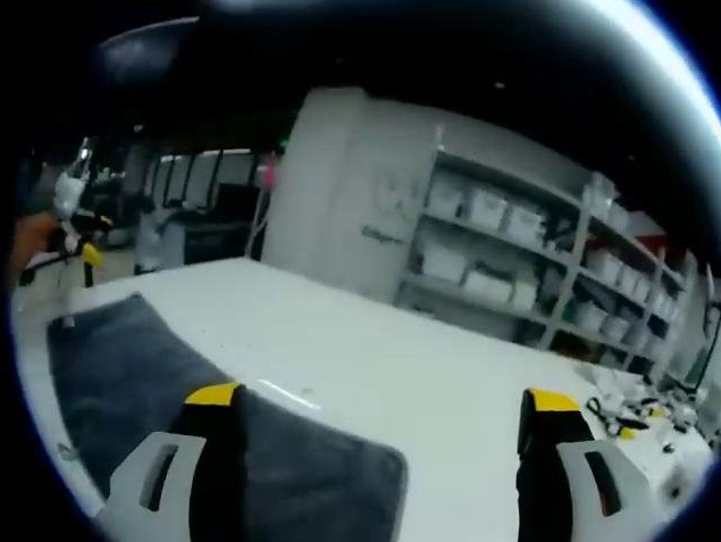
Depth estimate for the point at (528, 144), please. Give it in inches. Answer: It's 78.6 inches away.
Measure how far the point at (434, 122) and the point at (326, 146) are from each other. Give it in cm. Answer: About 125.2 centimeters, straight-line.
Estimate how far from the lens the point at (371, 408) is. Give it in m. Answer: I'd estimate 0.361 meters.
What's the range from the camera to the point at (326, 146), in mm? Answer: Looks like 2433 millimeters.
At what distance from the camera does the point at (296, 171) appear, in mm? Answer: 2530 millimeters or so.
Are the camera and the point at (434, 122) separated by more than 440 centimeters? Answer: No.
